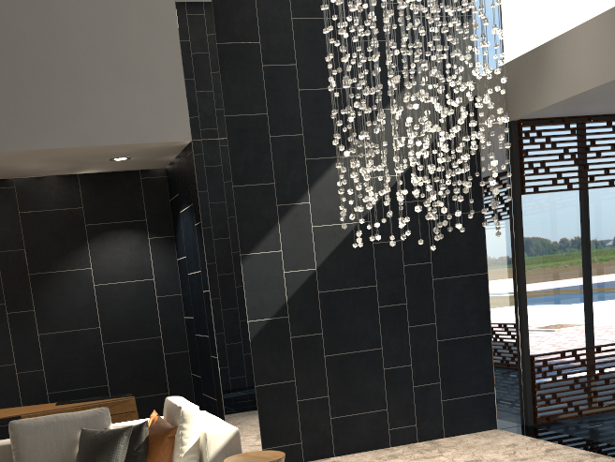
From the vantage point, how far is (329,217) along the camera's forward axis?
23.6 feet

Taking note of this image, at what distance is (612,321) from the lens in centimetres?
807

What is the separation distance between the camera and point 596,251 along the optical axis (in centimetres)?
807

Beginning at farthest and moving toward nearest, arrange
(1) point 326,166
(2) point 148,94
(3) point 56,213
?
(3) point 56,213, (1) point 326,166, (2) point 148,94

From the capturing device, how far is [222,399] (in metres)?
6.74

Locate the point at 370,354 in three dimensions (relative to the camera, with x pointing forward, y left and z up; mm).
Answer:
(7212, -566, -1091)

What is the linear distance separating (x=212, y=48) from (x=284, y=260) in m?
1.77

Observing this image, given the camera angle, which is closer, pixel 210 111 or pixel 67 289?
pixel 210 111

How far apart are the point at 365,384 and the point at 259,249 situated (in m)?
1.53

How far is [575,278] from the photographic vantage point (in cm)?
797

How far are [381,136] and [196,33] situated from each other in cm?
203

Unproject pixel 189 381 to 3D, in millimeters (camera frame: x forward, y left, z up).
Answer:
(7942, 1178, -1478)

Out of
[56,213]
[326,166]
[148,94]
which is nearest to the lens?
[148,94]

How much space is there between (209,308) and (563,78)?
3424 millimetres

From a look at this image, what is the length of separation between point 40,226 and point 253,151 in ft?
7.21

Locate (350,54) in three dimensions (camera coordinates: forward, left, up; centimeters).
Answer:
(739, -35, 143)

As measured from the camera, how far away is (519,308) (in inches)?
304

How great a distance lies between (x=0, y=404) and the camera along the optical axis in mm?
7333

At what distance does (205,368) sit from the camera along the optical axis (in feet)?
23.9

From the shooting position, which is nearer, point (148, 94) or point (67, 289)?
point (148, 94)

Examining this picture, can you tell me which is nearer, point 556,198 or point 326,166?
point 326,166

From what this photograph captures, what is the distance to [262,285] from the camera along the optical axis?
22.8 ft

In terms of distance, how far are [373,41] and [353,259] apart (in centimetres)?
183
